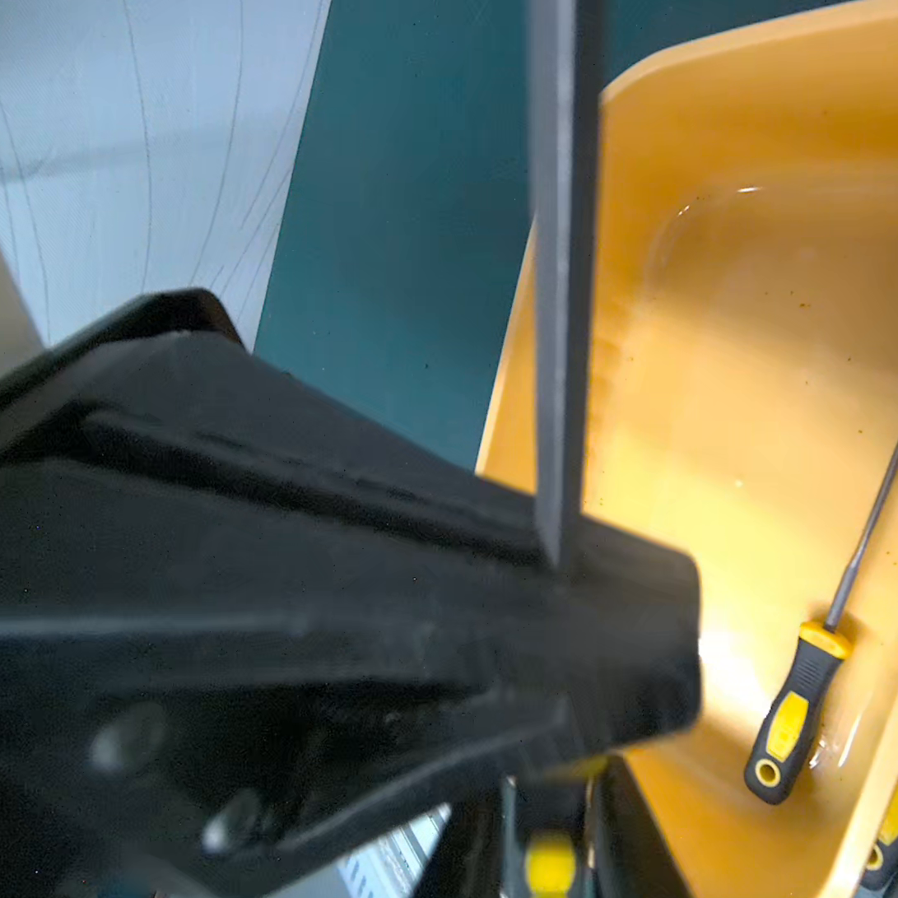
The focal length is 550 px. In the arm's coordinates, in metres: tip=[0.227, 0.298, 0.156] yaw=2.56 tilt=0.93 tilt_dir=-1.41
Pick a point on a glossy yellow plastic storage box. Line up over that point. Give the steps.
Glossy yellow plastic storage box: pixel (844, 154)
Going straight down, the gripper lands at: (784, 695)
Offset right in the image ≈ 0.035 m
Offset up in the image ≈ 0.176 m
Image right, in the arm's axes = (cos(yaw), sin(yaw)) = (cos(2.56), sin(2.56)) = (-0.836, 0.549)
Image up, in the arm's axes = (-sin(yaw), cos(yaw)) = (-0.549, -0.836)
Move = offset right · image right + offset up · image up = 0.035 · (-0.836, 0.549) + 0.176 · (-0.549, -0.836) = (-0.126, -0.128) m
New position = tip + move = (0.227, 0.298) + (-0.126, -0.128) = (0.101, 0.170) m
Length of the move = √((-0.126)² + (-0.128)²) = 0.180 m
Lined up already (within 0.02 m)? 0.180 ≥ 0.02, so no
